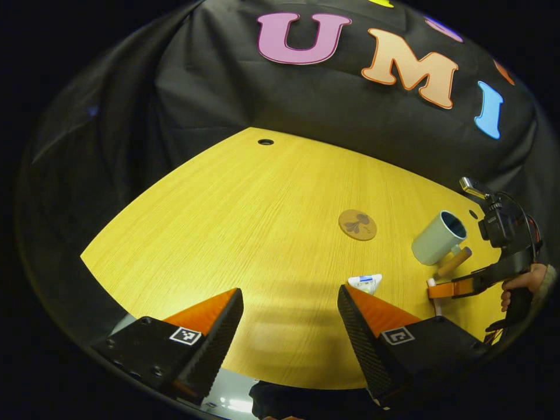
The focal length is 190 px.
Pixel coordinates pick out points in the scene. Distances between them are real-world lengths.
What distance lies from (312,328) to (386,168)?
61.4 cm

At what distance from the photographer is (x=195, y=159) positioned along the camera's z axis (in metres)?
0.465

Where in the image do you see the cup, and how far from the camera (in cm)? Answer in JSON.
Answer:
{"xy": [440, 237], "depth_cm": 23.3}

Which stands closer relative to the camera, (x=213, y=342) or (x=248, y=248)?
(x=213, y=342)

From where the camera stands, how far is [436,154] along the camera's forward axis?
485mm

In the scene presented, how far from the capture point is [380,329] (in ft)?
0.236

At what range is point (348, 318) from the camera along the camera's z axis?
4.10 inches

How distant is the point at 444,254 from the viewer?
9.27 inches

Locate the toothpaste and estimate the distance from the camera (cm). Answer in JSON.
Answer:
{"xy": [366, 282], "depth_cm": 23.8}

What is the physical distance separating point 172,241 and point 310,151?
49.4 cm

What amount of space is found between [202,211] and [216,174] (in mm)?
137

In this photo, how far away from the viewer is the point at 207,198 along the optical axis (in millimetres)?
355

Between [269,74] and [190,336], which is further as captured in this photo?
[269,74]

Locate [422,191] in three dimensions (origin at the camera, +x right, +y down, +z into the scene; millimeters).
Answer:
(482, -76, 497)

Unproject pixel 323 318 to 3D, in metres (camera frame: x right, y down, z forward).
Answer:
(0.056, 0.165, 0.206)

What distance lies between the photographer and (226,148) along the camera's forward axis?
1.734ft

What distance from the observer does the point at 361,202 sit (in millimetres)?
407

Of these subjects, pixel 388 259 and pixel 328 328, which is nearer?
pixel 328 328

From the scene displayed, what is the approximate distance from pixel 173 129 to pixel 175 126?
0.055ft
